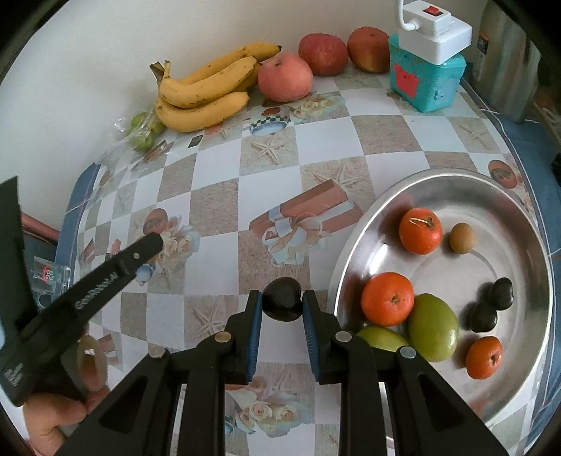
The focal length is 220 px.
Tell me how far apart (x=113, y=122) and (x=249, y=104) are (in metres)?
0.37

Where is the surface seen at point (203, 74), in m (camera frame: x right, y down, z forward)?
(-0.113, -0.246, 0.233)

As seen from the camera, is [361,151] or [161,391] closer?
[161,391]

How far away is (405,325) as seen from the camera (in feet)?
0.43

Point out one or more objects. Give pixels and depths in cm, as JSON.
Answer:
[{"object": "steel tray", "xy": [354, 245], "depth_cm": 13.9}, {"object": "dark chestnut-like fruit", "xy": [282, 302], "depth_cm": 11.3}, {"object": "tangerines", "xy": [387, 298], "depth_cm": 12.2}]

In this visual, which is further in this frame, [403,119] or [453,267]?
[403,119]

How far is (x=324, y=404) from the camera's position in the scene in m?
0.14

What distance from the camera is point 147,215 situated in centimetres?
25.7

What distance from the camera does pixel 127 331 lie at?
21.7 cm

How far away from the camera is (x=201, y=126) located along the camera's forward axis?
260 millimetres

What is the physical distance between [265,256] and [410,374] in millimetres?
151

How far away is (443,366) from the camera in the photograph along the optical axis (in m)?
0.12

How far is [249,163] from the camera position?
0.22 meters

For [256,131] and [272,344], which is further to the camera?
[256,131]

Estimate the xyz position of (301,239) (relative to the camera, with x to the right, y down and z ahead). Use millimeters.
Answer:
(19, -2, 183)

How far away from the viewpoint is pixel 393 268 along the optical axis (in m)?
0.15

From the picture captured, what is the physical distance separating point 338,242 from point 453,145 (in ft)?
0.58

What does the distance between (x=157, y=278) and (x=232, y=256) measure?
0.350 feet
